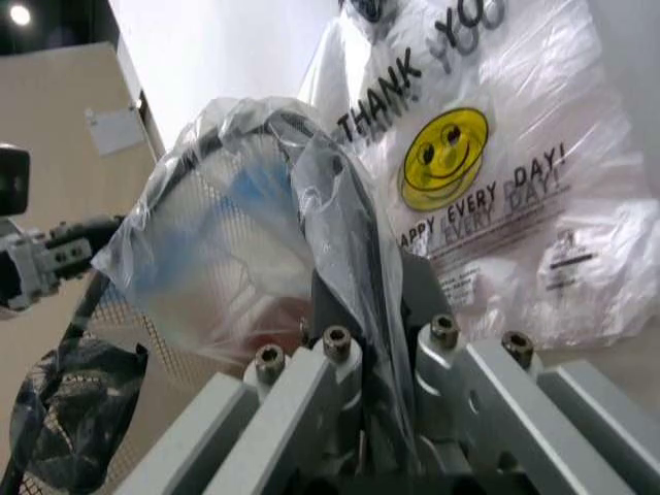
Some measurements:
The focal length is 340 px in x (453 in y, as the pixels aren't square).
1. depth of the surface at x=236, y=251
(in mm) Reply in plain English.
173mm.
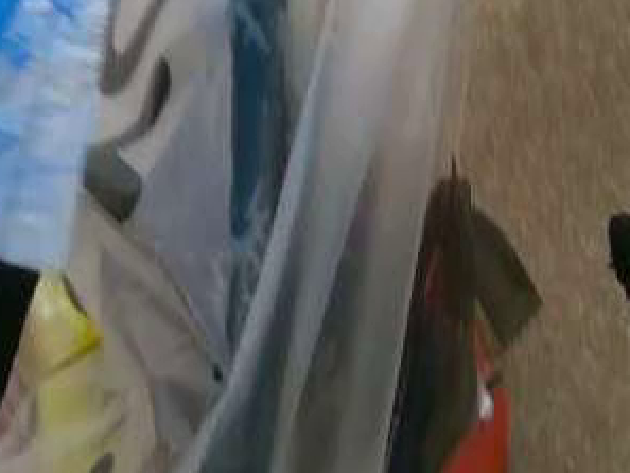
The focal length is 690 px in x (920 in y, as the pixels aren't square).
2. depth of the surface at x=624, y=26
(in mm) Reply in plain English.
334mm.
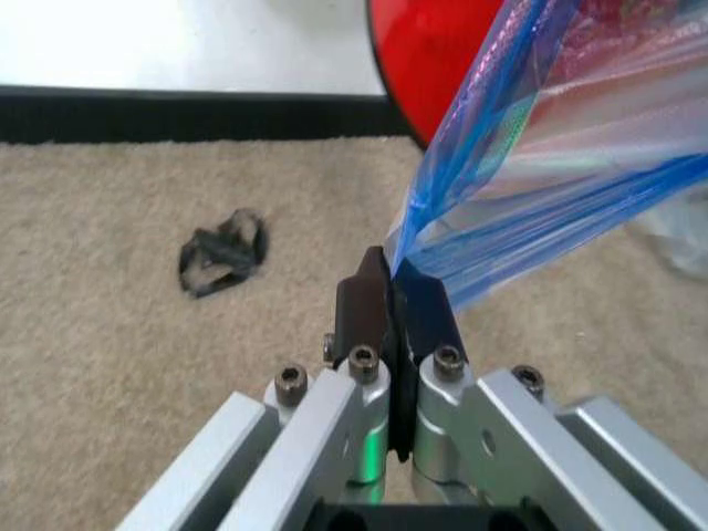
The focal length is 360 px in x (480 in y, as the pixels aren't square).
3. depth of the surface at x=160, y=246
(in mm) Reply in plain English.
370mm.
